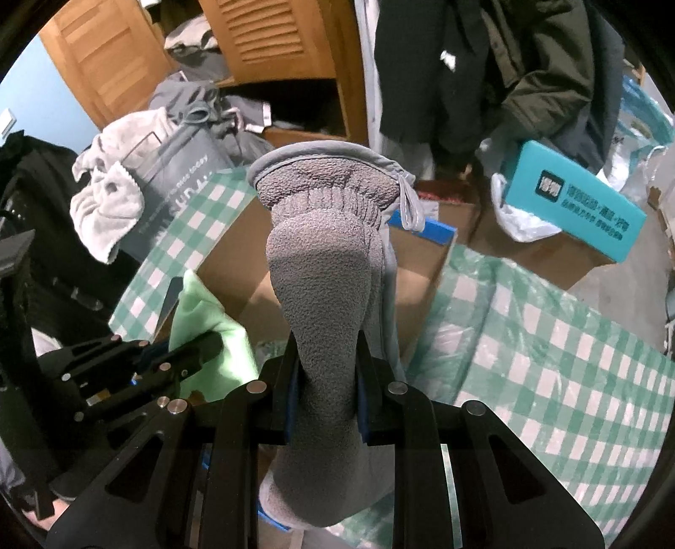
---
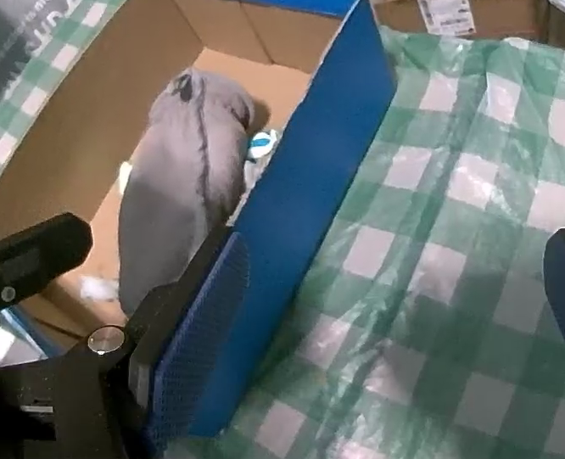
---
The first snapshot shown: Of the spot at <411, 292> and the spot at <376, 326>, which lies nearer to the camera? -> The spot at <376, 326>.
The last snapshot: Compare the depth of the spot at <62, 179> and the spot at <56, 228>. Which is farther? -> The spot at <62, 179>.
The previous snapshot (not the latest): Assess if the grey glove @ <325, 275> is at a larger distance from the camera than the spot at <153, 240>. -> Nope.
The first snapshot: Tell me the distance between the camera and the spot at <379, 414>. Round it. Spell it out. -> Seven centimetres.
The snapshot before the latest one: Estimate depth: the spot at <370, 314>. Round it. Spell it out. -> Ten centimetres.
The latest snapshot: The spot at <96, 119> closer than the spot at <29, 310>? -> Nope.
